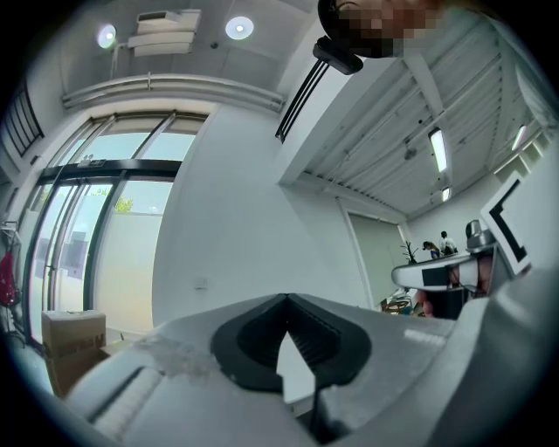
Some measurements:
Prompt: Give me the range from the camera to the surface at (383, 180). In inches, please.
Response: Approx. 82.9 inches.

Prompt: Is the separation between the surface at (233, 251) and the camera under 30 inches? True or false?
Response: False.

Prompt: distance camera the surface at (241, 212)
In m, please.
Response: Approx. 1.260 metres.

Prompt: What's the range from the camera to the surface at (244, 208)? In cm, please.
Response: Approx. 129.6 centimetres.

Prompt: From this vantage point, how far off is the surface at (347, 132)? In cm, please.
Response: Approx. 126.9 centimetres.

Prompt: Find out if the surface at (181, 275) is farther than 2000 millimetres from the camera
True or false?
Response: False.

